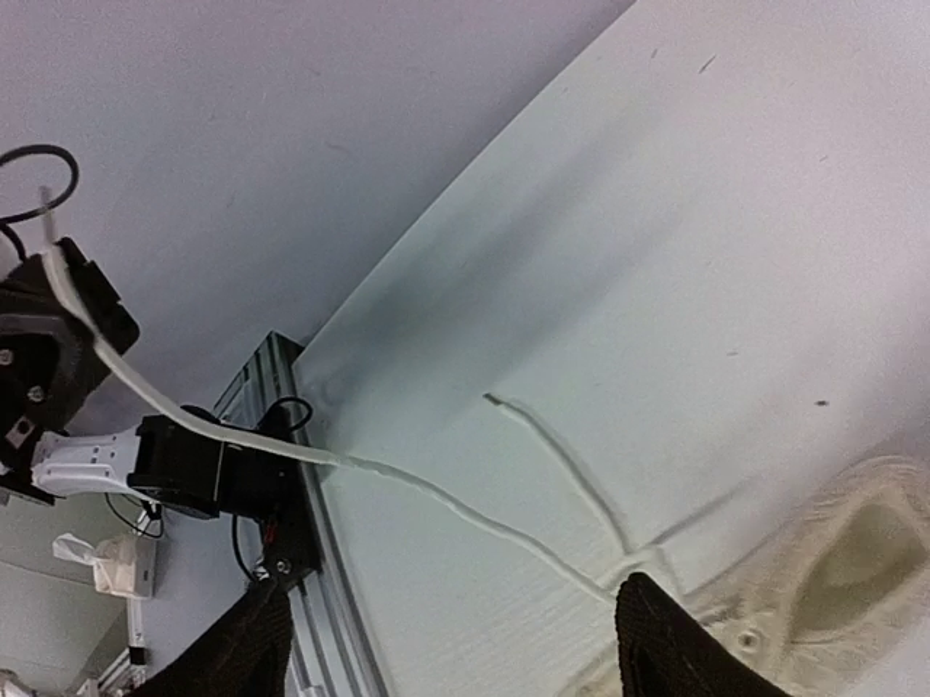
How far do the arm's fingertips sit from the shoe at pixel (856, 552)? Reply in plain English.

Estimated at 14.6 cm.

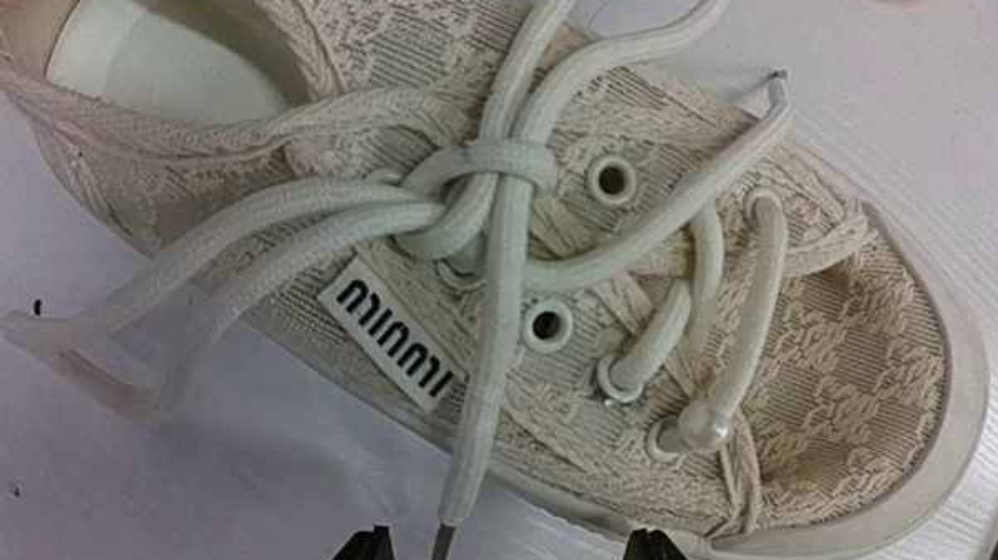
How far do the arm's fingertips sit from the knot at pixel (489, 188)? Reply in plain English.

Estimated at 6.5 cm.

